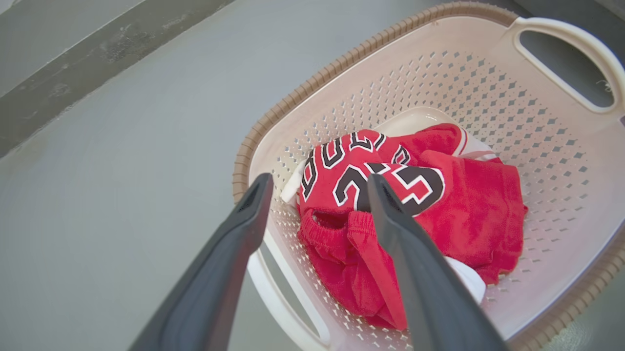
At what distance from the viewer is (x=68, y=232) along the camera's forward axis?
0.334m

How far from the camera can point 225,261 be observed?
0.066 m

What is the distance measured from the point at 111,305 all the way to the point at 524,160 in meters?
0.535

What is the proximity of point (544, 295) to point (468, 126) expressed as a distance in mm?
205

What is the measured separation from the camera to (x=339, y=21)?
0.397 metres

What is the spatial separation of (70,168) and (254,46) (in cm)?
36.1

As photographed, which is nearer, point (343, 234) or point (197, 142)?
point (343, 234)

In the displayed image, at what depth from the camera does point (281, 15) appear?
41.3 cm

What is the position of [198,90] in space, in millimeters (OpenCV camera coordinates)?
(-185, -123, 384)

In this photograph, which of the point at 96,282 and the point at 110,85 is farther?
the point at 110,85

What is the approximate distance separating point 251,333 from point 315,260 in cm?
13.9

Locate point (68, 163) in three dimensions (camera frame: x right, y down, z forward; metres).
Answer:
(-0.397, -0.004, 0.370)

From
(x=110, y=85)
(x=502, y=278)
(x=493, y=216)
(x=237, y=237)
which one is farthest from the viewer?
(x=110, y=85)

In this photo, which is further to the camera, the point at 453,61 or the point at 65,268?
the point at 65,268

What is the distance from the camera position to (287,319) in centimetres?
13.0

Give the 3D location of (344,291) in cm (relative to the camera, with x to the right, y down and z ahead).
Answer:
(2.7, 10.7, 20.1)

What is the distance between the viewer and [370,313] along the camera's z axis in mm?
184

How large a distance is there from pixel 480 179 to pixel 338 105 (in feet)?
0.557

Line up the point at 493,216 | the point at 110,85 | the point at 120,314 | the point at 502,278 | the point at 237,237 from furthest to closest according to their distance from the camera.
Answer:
the point at 110,85, the point at 120,314, the point at 493,216, the point at 502,278, the point at 237,237

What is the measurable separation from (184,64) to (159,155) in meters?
0.166

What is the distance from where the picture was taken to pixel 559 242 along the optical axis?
0.583 ft

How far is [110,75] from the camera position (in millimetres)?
407

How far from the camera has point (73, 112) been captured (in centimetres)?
39.9
